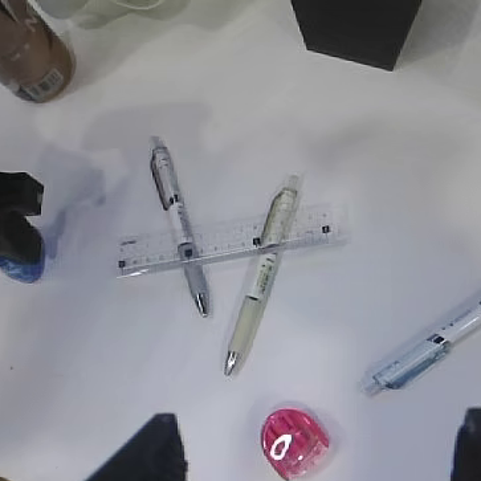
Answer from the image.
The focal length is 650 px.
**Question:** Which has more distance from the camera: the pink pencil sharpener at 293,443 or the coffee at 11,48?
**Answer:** the coffee

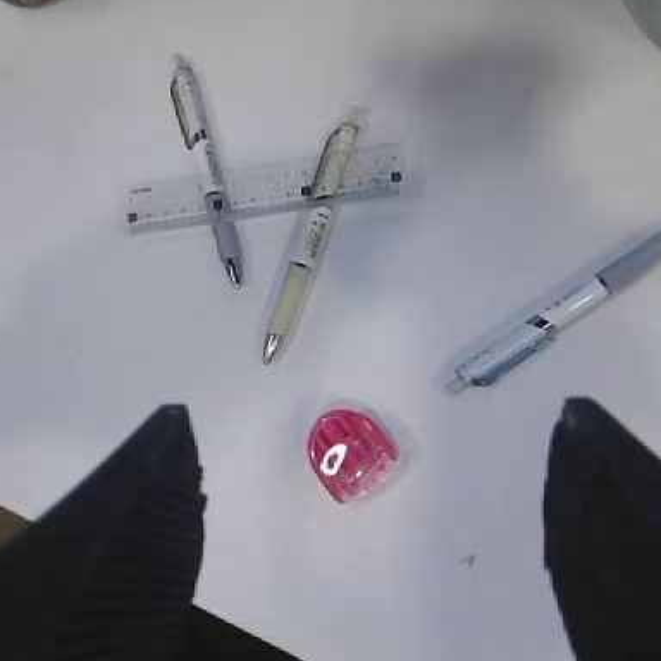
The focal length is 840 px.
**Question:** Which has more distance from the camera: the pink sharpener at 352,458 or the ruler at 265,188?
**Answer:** the ruler

